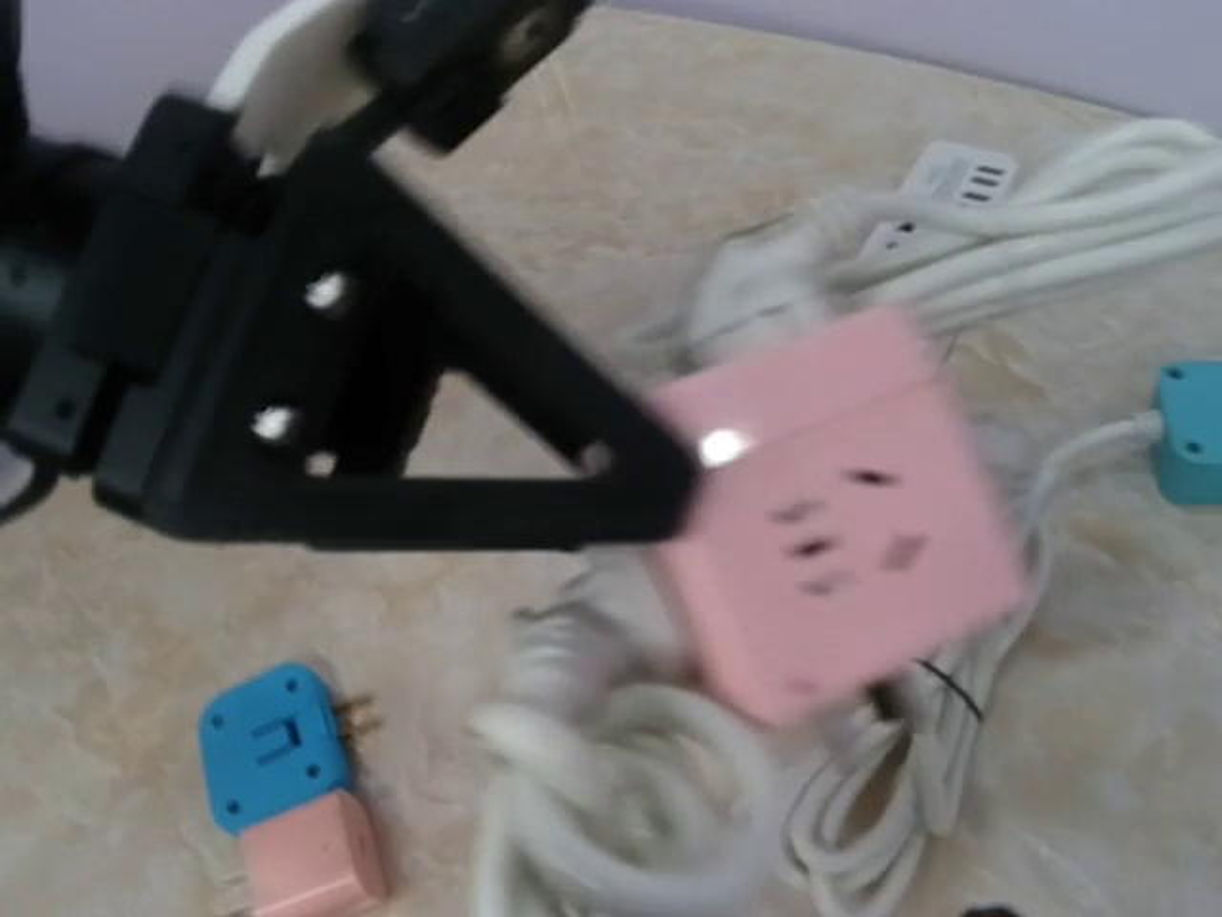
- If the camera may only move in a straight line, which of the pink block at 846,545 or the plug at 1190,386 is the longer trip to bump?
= the plug
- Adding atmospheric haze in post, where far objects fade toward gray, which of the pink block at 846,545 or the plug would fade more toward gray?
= the plug
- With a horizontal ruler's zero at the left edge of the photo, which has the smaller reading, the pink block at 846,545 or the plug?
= the pink block
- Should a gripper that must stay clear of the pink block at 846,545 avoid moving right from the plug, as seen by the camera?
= no
